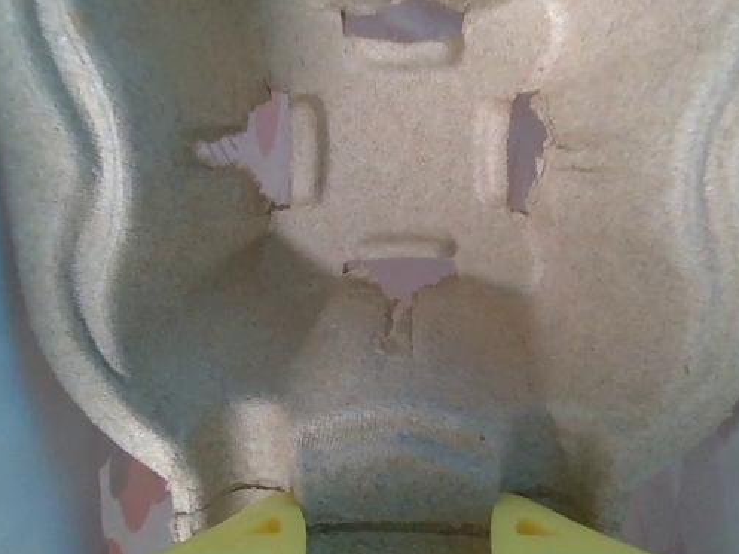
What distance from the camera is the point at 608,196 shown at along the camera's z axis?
0.279 ft

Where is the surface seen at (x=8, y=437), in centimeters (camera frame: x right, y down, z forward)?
(-5.2, 2.3, 8.4)

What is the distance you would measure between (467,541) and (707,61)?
7.1cm

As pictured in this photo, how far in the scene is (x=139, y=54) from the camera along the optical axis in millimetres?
81

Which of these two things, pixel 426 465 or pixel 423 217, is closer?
pixel 426 465

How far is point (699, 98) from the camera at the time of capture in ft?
0.24

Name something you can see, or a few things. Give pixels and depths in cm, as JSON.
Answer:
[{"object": "pulp cup carrier", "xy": [405, 250], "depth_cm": 11.3}]

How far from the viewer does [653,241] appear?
78 mm

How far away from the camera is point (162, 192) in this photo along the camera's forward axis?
0.09 metres

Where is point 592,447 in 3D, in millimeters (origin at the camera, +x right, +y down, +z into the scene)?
(33, 25, 83)

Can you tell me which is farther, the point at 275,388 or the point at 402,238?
the point at 402,238

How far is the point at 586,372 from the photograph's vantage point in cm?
8.7

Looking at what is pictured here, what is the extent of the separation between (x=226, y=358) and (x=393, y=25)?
6.3cm

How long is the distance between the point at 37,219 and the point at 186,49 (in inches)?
1.27

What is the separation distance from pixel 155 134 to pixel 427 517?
0.220 ft

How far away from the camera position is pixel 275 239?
4.46 inches

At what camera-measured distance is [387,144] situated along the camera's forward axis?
0.11 m
